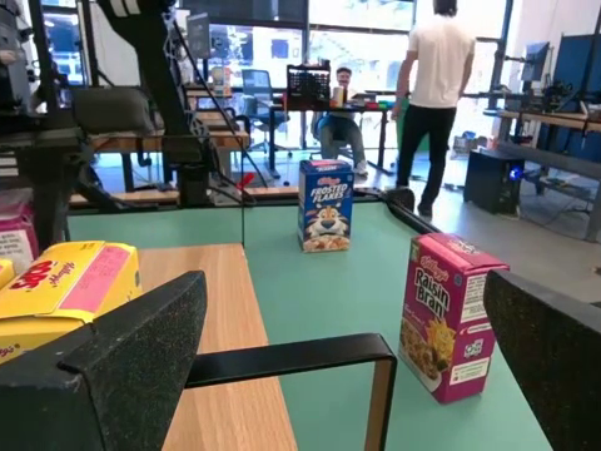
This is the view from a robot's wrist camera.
Between pixel x=431, y=274 and pixel x=599, y=62, the lens is nearest to pixel x=431, y=274.
In camera coordinates, pixel x=522, y=187 has a depth of 3.82m.
Comparing how far pixel x=398, y=41 and pixel x=33, y=244 are from the camera, the nearer is pixel x=33, y=244.
The 3D distance between pixel x=431, y=274 and pixel x=586, y=49 comes to 5.05m.
The depth at pixel x=586, y=49 is 4.05m.
